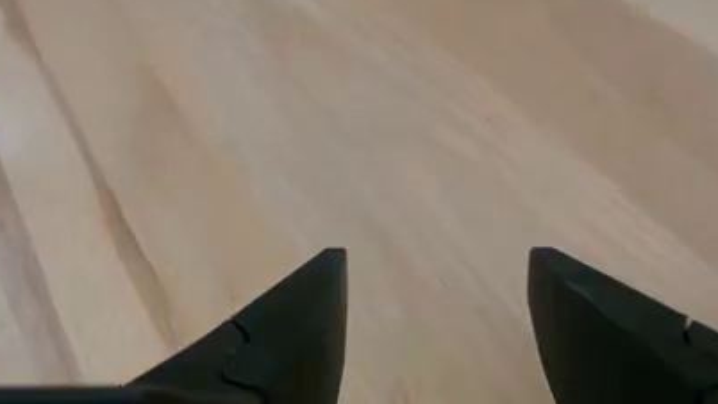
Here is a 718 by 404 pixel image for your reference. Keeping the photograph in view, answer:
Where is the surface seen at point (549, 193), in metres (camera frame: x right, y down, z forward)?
(0.058, -0.003, 0.173)

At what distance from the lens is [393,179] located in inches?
7.81

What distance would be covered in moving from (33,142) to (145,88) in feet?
0.245

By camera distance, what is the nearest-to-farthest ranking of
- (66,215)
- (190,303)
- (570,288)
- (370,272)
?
(570,288)
(370,272)
(190,303)
(66,215)

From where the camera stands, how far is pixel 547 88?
18.3 centimetres

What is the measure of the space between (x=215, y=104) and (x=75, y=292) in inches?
3.90

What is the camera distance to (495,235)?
0.177 m

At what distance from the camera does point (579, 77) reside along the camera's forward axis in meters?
0.179

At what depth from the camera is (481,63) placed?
0.196 metres

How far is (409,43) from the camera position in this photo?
0.696 ft

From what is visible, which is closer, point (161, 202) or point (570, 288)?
point (570, 288)

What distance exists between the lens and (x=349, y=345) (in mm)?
188

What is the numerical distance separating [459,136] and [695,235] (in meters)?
0.076

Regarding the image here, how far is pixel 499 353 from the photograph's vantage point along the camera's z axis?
0.167 m

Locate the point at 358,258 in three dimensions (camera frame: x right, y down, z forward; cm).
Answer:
(0.0, 1.9, 19.6)

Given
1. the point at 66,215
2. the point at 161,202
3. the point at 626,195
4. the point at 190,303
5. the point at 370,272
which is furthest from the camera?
the point at 66,215

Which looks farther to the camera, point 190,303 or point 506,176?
point 190,303

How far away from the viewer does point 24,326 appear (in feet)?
0.850

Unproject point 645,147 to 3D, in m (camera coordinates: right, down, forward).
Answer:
(0.084, -0.016, 0.164)

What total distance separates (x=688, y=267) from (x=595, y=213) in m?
0.028

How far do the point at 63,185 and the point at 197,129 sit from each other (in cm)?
8.0
